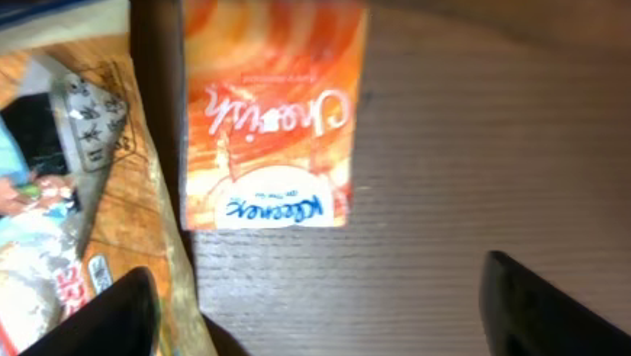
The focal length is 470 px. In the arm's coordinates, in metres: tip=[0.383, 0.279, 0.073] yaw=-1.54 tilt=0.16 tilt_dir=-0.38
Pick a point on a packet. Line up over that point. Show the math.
Packet: at (273, 41)
Spot straight below the gripper: (295, 197)
Offset right in the image ~ -0.006 m
Offset up in the image ~ 0.047 m
Image right, in the arm's axes = (cos(yaw), sin(yaw)) = (cos(-1.54), sin(-1.54)) = (0.031, -1.000)
Image up, in the arm's axes = (-sin(yaw), cos(yaw)) = (1.000, 0.031)
Move = offset right * image right + offset up * image up = -0.006 * (0.031, -1.000) + 0.047 * (1.000, 0.031) = (0.047, 0.007) m
Goal = tip + move = (0.383, 0.279) + (0.047, 0.007) = (0.430, 0.286) m
Distance to move = sqrt(0.047**2 + 0.007**2) = 0.048 m
Already lined up (within 0.02 m)? 0.048 >= 0.02, so no
